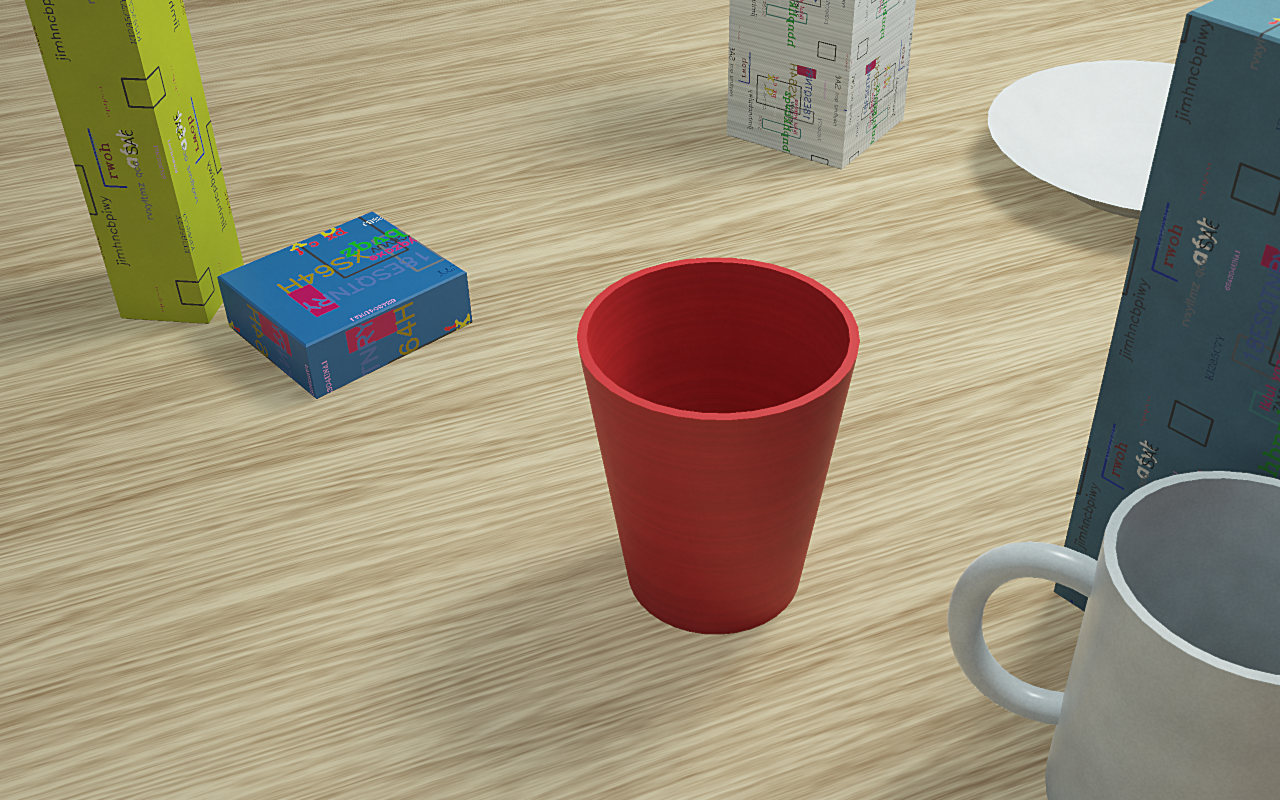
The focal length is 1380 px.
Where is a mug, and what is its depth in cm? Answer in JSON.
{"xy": [1138, 672], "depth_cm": 34.7}
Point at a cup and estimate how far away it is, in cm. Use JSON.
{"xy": [716, 474], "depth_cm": 40.9}
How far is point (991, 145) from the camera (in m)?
0.738
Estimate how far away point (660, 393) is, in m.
0.479
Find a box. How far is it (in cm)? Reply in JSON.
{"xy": [345, 302], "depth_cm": 58.1}
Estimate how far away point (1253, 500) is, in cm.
38.2
